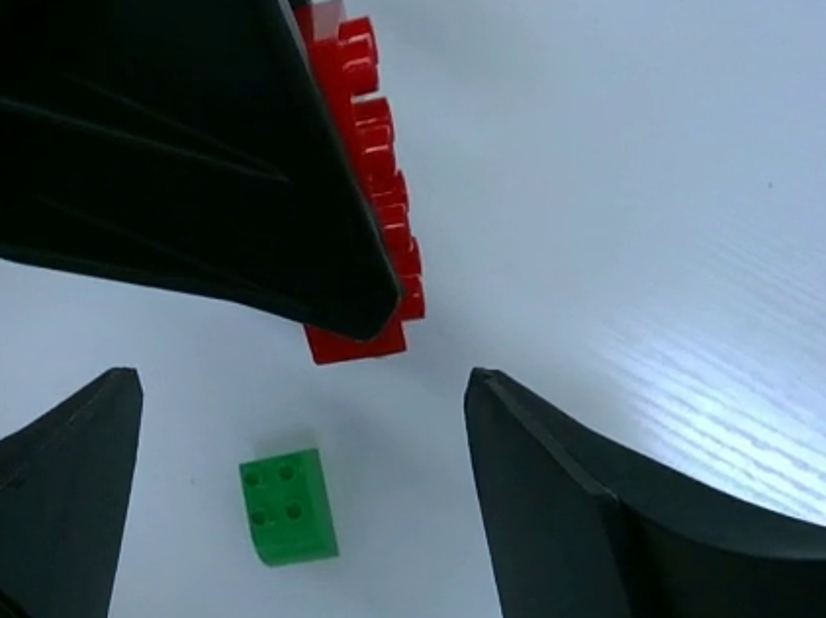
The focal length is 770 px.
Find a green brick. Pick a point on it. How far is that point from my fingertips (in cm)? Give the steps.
Where the fingertips would meet: at (301, 389), depth ≈ 14.9 cm
Green brick: at (288, 507), depth ≈ 32.6 cm
Forward = object depth - fingertip depth = 32.6 - 14.9 = 17.7 cm
Right of the fingertips ≈ -0.9 cm
Down from the fingertips ≈ 7.6 cm
Straight-line distance = √(forward² + right² + down²) = √(17.7² + (-0.9)² + 7.6²) = 19.3 cm
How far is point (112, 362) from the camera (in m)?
0.39
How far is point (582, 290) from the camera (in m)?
0.32
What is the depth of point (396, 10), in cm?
36.7
